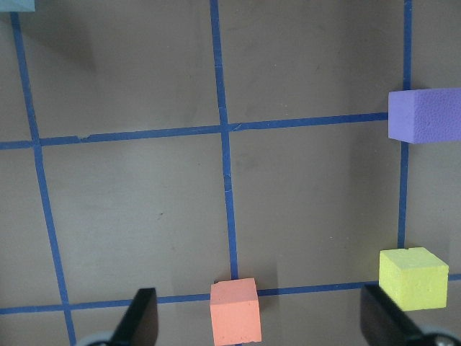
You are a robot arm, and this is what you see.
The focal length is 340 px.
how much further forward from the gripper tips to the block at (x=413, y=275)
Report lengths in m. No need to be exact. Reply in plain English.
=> The block at (x=413, y=275) lies ahead of the gripper tips, along the gripper axis, by 0.25 metres.
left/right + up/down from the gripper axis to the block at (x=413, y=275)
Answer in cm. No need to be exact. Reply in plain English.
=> The in-plane displacement from the gripper axis to the block at (x=413, y=275) amounts to 21 centimetres right and 10 centimetres down.
